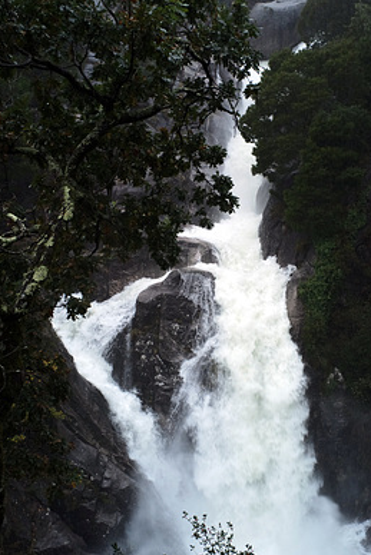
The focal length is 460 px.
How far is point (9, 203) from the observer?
607 cm

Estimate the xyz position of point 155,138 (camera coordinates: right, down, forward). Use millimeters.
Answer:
(-413, -1939, 6375)

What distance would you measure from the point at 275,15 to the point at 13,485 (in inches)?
1485

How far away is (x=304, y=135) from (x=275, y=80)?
102 inches

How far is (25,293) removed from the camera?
4849 mm

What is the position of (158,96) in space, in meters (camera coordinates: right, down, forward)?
(-0.33, -2.22, 5.60)

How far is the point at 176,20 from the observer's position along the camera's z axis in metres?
4.68

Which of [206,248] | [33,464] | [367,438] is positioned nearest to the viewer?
[33,464]

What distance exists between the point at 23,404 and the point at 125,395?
1216 cm

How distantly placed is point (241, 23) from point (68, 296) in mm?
3920

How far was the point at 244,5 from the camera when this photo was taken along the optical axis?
5326mm

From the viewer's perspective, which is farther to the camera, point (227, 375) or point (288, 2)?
point (288, 2)

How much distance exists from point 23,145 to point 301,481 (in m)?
14.5

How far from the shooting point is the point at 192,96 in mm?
5963

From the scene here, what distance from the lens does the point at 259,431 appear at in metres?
16.6

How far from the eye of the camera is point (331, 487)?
16.2 meters

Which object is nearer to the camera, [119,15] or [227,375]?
[119,15]

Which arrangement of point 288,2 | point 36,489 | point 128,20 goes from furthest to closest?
point 288,2 → point 36,489 → point 128,20

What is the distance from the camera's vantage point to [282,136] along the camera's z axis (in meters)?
19.4

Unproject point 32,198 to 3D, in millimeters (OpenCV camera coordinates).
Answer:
(-7538, -3957, 23130)

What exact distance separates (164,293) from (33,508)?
876cm

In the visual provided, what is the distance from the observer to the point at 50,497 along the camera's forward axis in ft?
20.4

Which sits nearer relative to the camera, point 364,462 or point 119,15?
point 119,15
